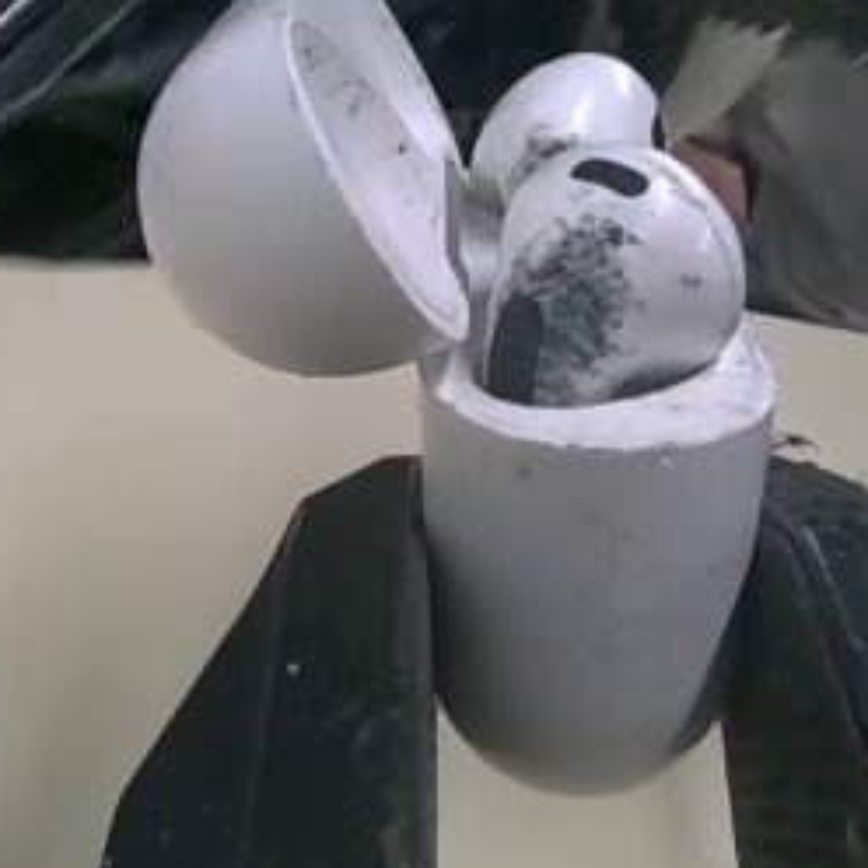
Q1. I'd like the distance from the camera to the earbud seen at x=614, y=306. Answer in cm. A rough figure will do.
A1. It's 7 centimeters away.

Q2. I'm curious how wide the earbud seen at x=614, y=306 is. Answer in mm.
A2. Something like 13 millimeters.

